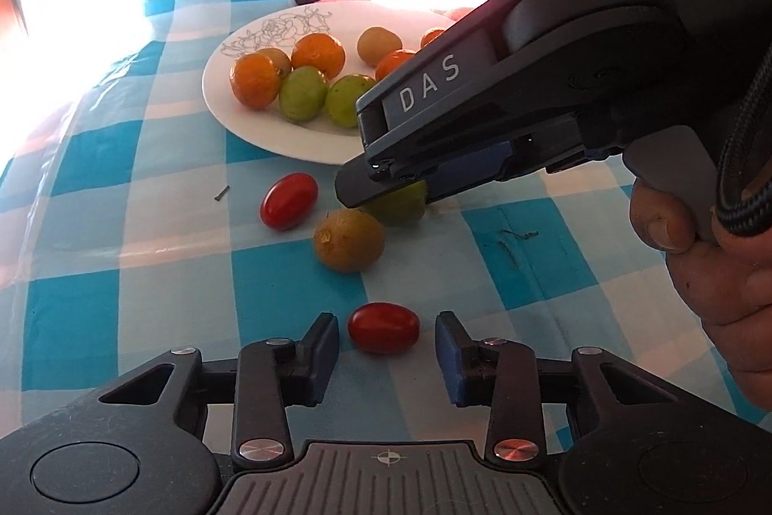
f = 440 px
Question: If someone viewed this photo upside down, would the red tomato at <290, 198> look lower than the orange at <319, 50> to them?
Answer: no

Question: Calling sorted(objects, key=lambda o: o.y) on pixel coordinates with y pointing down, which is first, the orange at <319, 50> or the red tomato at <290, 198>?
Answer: the orange

